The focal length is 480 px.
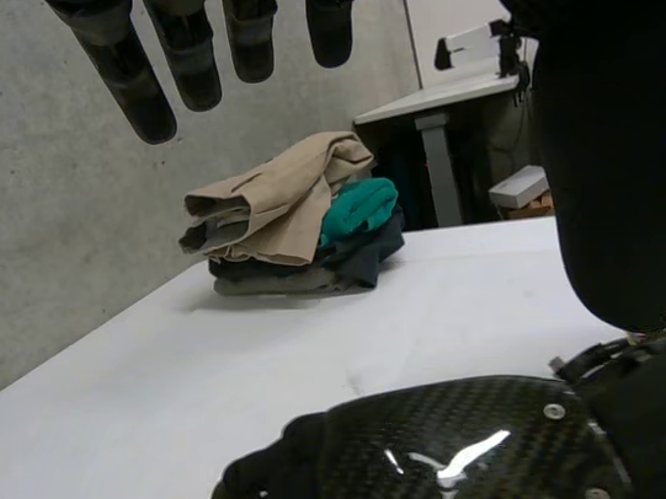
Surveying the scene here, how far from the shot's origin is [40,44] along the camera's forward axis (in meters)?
0.74

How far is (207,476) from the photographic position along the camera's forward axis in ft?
1.22

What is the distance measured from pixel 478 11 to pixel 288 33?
4.375 feet

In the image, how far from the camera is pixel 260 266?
652mm

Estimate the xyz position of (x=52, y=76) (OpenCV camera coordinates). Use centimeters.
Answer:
(-43.3, -26.7, 75.3)

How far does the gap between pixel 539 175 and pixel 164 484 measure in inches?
71.45

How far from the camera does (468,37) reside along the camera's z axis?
1.87m

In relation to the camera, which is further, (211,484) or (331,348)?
(331,348)

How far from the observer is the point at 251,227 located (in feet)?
1.90

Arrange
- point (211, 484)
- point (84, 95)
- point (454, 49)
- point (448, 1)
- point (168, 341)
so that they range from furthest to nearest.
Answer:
point (448, 1), point (454, 49), point (84, 95), point (168, 341), point (211, 484)

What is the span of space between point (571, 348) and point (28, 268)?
70.1 cm

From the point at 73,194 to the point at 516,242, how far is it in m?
0.67

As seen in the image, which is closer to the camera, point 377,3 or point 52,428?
point 52,428

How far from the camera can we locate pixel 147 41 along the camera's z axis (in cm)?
93.0

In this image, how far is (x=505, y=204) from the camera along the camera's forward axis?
1.84m

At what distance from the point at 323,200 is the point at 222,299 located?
243 millimetres

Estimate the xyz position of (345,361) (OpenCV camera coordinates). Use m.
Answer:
(0.012, 0.111, 0.477)

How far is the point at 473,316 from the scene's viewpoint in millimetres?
493

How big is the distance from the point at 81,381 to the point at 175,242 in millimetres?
394

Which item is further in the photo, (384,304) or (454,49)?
(454,49)

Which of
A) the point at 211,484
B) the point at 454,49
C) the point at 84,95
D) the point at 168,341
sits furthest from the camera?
the point at 454,49

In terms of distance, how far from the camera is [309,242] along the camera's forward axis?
0.58 m

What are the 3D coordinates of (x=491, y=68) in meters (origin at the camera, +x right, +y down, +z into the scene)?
(0.726, -0.831, 2.186)
